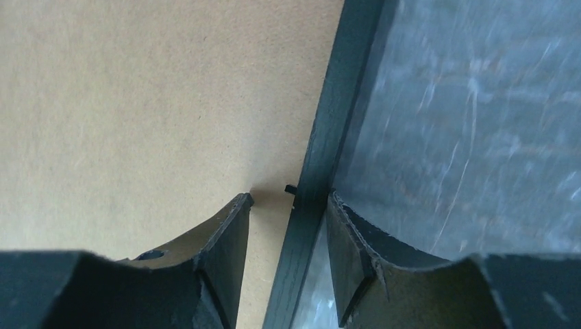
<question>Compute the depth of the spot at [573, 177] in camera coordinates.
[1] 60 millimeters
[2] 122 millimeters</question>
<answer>[2] 122 millimeters</answer>
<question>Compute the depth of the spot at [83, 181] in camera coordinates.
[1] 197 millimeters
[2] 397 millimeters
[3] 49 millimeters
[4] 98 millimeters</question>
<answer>[1] 197 millimeters</answer>
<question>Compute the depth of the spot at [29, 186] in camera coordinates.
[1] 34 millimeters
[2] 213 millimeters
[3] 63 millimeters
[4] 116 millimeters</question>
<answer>[2] 213 millimeters</answer>
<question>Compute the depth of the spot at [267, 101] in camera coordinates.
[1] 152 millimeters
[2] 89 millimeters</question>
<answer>[1] 152 millimeters</answer>
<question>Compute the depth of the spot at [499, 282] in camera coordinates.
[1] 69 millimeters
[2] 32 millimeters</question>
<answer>[2] 32 millimeters</answer>
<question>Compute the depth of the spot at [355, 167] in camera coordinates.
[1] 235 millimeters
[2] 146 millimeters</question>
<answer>[2] 146 millimeters</answer>
